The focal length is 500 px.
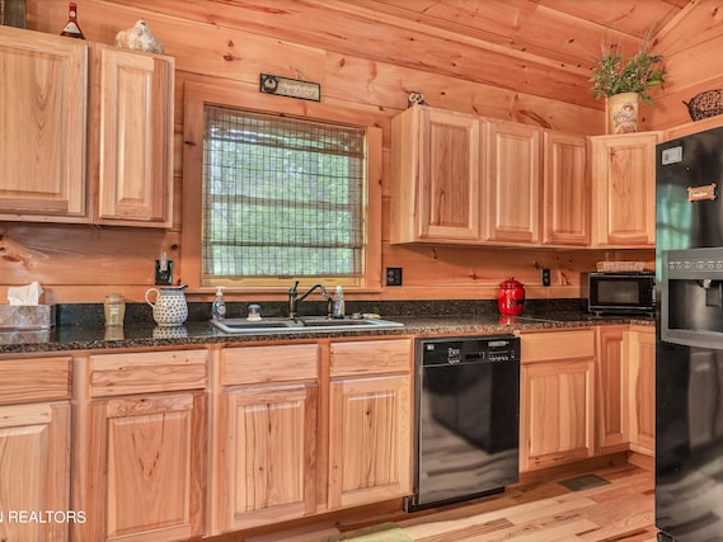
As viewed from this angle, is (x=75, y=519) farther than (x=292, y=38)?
No

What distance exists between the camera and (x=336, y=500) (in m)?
2.21

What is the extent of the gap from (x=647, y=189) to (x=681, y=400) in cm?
159

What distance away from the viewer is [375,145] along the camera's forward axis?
2946mm

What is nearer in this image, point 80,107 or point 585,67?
point 80,107

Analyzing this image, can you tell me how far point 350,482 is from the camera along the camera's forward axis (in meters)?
2.23

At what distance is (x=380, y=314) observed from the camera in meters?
2.93

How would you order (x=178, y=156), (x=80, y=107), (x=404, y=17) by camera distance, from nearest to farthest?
(x=80, y=107) < (x=178, y=156) < (x=404, y=17)

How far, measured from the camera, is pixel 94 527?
1.84 meters

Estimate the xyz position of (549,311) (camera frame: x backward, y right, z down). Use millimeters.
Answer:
(-3421, 1311, 283)

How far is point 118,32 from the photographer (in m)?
2.39

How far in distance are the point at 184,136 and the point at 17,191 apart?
31.3 inches

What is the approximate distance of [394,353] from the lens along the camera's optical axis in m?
2.31

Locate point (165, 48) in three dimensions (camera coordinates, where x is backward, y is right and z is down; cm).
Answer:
(-250, -97, -110)

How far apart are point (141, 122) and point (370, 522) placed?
208 centimetres

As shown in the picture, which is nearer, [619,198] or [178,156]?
[178,156]

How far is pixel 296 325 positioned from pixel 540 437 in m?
1.44

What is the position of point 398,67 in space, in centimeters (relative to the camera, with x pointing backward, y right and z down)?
(-302, 23, -124)

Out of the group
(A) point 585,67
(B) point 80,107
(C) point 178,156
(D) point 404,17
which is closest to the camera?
(B) point 80,107

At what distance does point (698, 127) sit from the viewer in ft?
9.80

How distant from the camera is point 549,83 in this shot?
3498 mm

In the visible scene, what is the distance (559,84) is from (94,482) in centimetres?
362

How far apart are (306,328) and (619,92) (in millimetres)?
2637
